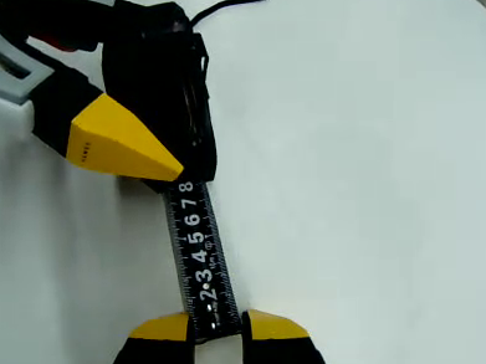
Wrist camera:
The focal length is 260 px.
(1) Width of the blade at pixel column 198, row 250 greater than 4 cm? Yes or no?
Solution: No.
